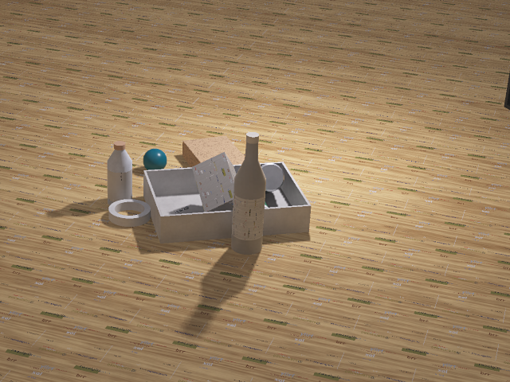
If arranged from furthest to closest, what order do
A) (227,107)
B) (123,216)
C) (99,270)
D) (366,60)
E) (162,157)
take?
(366,60)
(227,107)
(162,157)
(123,216)
(99,270)

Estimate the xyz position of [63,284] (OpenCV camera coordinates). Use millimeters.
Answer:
(-435, 212, 2494)

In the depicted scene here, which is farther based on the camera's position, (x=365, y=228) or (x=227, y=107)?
(x=227, y=107)

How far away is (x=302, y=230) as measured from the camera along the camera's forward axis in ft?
9.086

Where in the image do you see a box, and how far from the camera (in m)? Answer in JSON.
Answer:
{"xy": [215, 183], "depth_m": 2.756}

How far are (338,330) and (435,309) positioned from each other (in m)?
0.248

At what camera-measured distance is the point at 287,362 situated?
2267 millimetres

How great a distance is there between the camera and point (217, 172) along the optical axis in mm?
2775

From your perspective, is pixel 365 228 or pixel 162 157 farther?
pixel 162 157

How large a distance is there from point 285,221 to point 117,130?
0.768 meters

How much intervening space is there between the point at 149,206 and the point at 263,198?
0.349 m

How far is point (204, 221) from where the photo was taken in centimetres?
268.8

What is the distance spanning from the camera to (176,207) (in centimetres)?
285.3

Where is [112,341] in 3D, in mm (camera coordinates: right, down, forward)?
(-298, 315, 2304)

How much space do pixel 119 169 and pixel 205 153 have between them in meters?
0.331

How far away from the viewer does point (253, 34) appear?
4150mm

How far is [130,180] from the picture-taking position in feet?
9.269

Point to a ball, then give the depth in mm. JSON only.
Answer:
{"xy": [154, 159], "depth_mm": 2997}

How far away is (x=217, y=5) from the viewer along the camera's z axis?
4.452 meters
